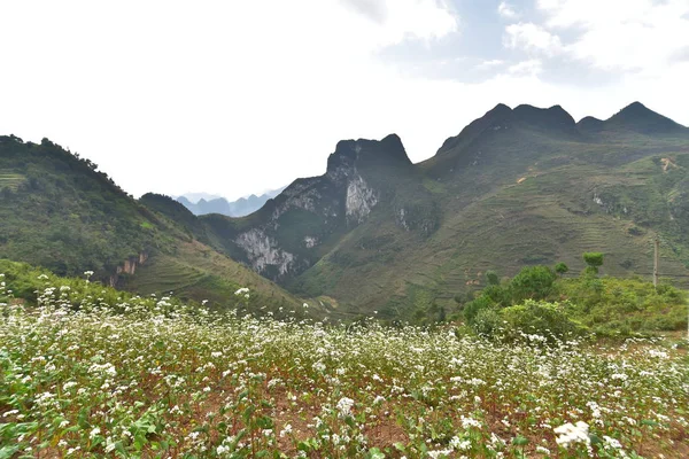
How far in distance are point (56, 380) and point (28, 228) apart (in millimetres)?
96679

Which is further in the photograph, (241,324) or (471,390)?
(241,324)

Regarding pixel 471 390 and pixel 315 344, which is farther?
pixel 315 344

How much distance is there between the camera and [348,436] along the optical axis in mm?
4332

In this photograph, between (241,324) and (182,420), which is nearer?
(182,420)

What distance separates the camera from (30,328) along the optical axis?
24.9 feet

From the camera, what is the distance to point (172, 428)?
5066mm

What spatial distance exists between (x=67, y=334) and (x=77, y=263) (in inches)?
3421

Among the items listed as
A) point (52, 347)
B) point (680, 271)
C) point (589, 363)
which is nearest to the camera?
point (52, 347)

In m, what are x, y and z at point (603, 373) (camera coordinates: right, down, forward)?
(8.20, 4.57, 9.28)

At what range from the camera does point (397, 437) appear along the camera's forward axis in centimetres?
557

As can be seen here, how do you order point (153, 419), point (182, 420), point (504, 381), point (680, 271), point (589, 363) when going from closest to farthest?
point (153, 419), point (182, 420), point (504, 381), point (589, 363), point (680, 271)

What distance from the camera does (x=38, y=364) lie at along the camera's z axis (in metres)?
6.15

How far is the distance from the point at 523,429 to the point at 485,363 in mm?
3071

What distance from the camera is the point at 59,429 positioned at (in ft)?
13.3

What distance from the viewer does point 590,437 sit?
8.66ft

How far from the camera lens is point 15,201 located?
78250mm

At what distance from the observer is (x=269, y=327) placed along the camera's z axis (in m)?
11.1

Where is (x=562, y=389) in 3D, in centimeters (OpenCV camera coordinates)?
(566, 417, 762)

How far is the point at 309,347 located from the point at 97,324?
6.74m

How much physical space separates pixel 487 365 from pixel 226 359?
7525 millimetres

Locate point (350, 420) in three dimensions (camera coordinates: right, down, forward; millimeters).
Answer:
(88, 2651, 4062)

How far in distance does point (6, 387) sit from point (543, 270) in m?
47.0
